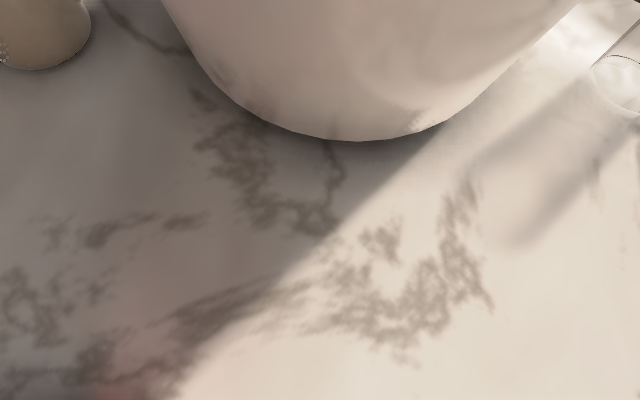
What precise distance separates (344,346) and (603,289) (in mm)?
178

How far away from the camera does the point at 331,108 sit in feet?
0.636

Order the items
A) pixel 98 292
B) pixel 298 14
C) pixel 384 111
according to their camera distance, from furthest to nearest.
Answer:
pixel 98 292, pixel 384 111, pixel 298 14

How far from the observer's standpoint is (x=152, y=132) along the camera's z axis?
25.5 centimetres

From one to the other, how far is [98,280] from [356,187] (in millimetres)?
178

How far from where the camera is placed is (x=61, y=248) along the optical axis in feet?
0.736

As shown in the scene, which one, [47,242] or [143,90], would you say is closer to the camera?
[47,242]

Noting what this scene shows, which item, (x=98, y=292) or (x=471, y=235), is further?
(x=471, y=235)

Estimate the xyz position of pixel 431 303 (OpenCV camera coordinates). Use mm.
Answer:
(72, 67, 225)

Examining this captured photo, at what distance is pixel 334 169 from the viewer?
252 millimetres

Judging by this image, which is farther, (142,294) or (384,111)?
(142,294)

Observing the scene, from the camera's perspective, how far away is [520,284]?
23.1cm

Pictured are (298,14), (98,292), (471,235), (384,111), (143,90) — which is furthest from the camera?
(143,90)

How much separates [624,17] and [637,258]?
22.7 cm

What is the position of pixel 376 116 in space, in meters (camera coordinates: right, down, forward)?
(0.033, -0.048, 0.202)

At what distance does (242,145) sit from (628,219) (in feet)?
0.932

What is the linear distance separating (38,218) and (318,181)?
18.7 centimetres

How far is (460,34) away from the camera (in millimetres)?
136

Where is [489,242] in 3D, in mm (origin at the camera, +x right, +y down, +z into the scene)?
(117, 29, 240)

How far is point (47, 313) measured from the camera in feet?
0.693

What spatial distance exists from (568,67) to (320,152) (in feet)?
0.743

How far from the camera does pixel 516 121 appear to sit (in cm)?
27.4

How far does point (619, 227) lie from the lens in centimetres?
24.8
